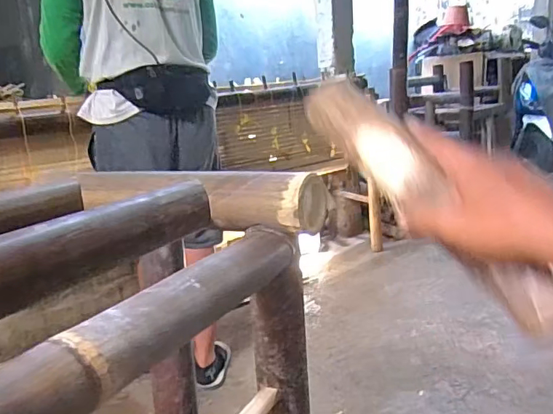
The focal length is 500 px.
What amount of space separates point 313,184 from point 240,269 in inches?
5.61

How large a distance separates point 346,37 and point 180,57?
1452mm

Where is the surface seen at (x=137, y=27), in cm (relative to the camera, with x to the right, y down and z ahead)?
(-36.0, -46.5, 127.2)

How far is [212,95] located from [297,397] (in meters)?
1.006

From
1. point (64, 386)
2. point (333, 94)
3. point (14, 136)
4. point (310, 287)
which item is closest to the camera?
point (64, 386)

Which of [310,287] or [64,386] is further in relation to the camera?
[310,287]

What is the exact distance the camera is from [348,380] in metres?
1.631

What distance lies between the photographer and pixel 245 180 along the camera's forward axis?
56.5 centimetres

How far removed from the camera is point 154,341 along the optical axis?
14.41 inches

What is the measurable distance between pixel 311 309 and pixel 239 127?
824mm

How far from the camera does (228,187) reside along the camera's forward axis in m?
0.572

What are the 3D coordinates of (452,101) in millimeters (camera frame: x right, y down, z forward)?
(972, -584, 2761)

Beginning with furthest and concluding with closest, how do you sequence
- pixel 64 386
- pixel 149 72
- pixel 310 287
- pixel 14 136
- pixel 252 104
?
pixel 310 287
pixel 252 104
pixel 14 136
pixel 149 72
pixel 64 386

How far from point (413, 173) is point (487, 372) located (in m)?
1.353

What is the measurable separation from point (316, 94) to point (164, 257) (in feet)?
1.014

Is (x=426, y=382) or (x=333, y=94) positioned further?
(x=426, y=382)

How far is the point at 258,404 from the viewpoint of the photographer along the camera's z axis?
0.580 meters

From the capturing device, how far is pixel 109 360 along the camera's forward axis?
0.326 meters

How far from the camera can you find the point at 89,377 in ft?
1.015

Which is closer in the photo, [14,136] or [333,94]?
[333,94]

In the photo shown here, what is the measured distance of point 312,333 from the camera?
1.965 m

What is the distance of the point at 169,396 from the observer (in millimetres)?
687

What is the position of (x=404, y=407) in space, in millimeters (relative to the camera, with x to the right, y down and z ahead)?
(364, 569, 1416)
